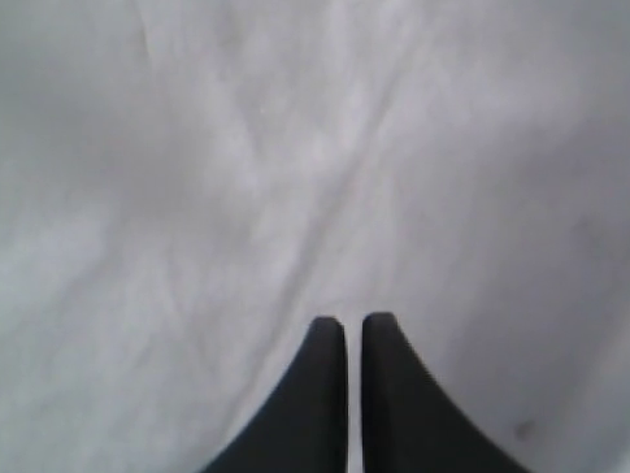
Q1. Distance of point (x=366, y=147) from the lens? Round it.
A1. The distance from the camera to point (x=366, y=147) is 14 centimetres.

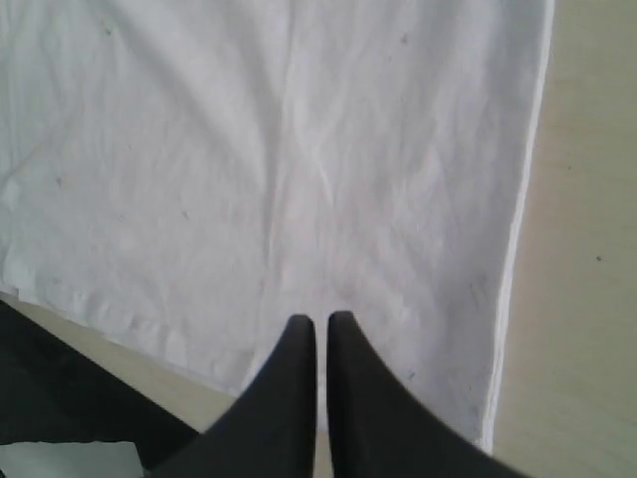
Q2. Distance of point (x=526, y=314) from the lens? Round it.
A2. The distance from the camera to point (x=526, y=314) is 21 centimetres.

